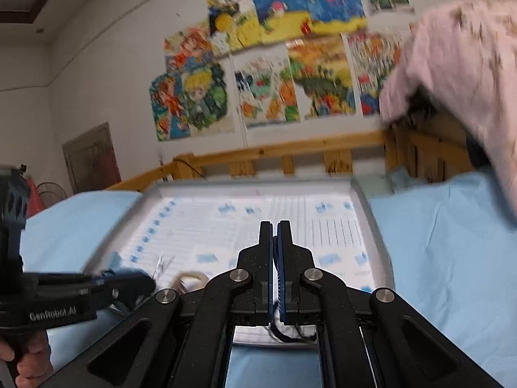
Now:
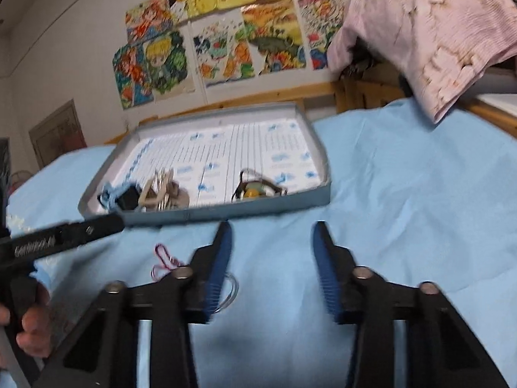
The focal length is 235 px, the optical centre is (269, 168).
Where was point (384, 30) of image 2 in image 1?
[457, 82]
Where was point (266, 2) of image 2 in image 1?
[313, 38]
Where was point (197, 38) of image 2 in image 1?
[239, 74]
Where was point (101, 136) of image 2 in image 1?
[132, 166]
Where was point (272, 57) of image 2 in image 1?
[319, 100]
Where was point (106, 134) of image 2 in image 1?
[138, 165]
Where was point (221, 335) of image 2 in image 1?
out of view
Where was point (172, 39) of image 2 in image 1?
[212, 72]
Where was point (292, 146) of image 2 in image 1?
[345, 239]
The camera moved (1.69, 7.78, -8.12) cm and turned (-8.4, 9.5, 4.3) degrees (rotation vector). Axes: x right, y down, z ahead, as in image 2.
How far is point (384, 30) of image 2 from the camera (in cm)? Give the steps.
In image 1: (457, 82)
Lens distortion: too large to triangulate
Depth by eye ≈ 38.3 cm
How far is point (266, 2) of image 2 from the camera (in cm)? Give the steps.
In image 1: (313, 38)
Lens distortion: too large to triangulate
Depth by eye ≈ 91.7 cm
